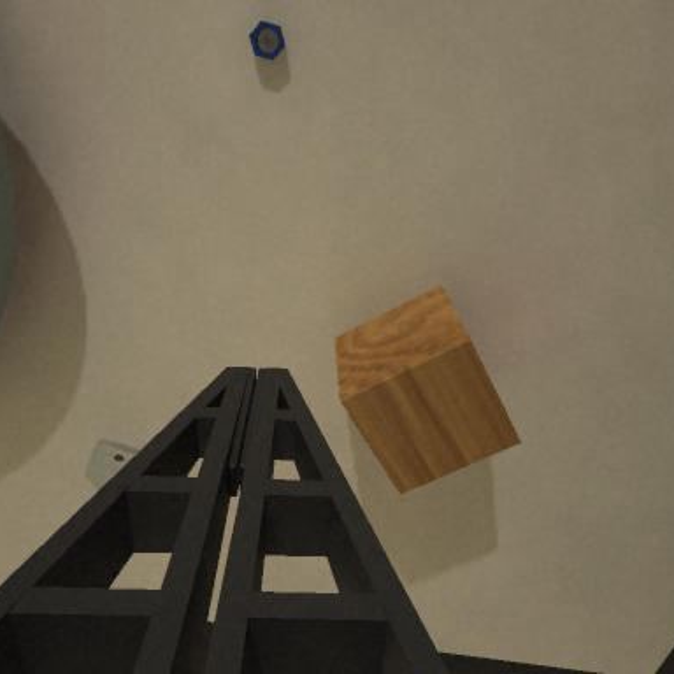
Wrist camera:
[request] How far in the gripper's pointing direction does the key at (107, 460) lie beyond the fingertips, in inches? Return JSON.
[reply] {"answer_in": 3.9}
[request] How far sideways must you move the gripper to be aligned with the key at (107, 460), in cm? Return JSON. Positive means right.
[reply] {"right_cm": -7.7}
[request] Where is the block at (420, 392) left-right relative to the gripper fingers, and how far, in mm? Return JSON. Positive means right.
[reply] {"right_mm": 44}
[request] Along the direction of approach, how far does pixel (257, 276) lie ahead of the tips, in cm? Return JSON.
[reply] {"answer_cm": 10.2}
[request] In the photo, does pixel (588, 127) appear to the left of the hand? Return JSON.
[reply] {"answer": false}
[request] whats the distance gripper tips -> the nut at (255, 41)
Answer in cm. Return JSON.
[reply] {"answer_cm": 11.4}
